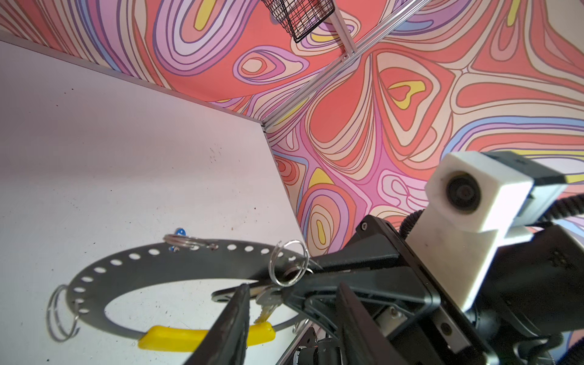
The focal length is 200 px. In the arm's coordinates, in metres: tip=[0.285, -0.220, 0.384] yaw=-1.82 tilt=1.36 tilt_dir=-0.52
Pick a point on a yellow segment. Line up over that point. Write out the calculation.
Yellow segment: at (176, 338)
Going straight down, the gripper lands at: (61, 358)
Offset right in the picture ≈ -0.009 m (measured in the arm's xy plane; from this camera angle, the point appears right of the landing spot)
Offset up in the picture ≈ -0.008 m (measured in the arm's xy plane; from this camera angle, the point appears above the landing spot)
Picture right, in the arm's axes = (cos(yaw), sin(yaw)) = (cos(-1.82), sin(-1.82)) = (-0.247, -0.969)
Picture up, in the arm's axes = (-sin(yaw), cos(yaw)) = (0.969, -0.247)
Move = offset right × picture right + offset up × picture up = -0.009 × (-0.247, -0.969) + (-0.008) × (0.969, -0.247) = (-0.006, 0.011) m
Target = tip + move = (0.285, -0.220) + (-0.006, 0.011) = (0.279, -0.209) m
Length of the move = √((-0.006)² + 0.011²) = 0.013 m
Lined up to begin with (within 0.02 m)? 0.013 < 0.02, so yes
